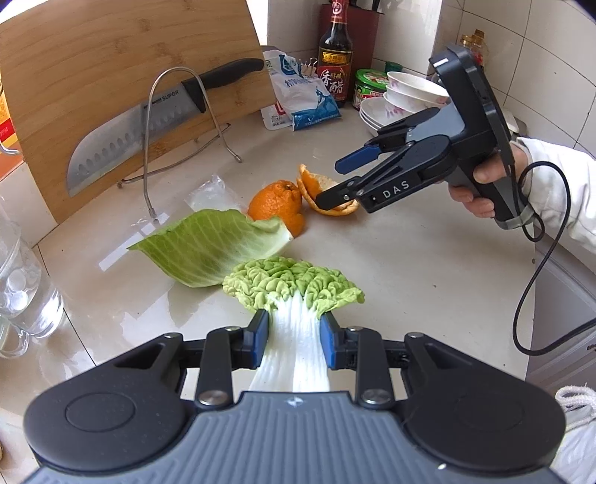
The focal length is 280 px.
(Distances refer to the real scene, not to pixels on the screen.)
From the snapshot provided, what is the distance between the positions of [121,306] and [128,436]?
21.4cm

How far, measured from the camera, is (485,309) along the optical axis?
236mm

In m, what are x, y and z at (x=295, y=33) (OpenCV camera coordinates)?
(0.002, -0.451, 0.449)

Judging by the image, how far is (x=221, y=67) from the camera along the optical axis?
0.939 feet

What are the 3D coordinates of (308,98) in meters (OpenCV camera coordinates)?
(0.024, -0.258, 0.424)

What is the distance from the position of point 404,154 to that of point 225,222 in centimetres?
16.9

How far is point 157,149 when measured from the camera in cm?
27.3

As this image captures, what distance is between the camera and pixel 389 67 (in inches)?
19.61

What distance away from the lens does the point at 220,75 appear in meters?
0.29

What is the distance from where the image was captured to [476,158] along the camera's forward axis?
17.9cm

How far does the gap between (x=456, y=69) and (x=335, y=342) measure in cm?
17.9

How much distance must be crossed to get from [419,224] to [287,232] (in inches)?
6.62

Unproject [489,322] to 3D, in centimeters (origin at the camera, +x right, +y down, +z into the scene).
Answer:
(19.8, 7.4, 22.6)

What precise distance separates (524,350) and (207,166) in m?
0.45

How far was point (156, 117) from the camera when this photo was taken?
0.25 meters

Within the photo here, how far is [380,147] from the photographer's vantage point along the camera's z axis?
26.9 cm

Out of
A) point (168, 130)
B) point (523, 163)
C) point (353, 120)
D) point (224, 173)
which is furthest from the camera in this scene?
point (353, 120)

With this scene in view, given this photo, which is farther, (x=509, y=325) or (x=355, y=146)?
(x=355, y=146)

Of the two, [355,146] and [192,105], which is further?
[355,146]

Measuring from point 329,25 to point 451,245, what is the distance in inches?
18.12

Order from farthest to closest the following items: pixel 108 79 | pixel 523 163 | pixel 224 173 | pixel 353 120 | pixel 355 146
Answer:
pixel 353 120 > pixel 355 146 > pixel 224 173 > pixel 108 79 > pixel 523 163

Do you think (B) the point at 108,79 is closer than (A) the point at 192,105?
Yes

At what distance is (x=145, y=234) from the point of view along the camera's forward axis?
0.27 m
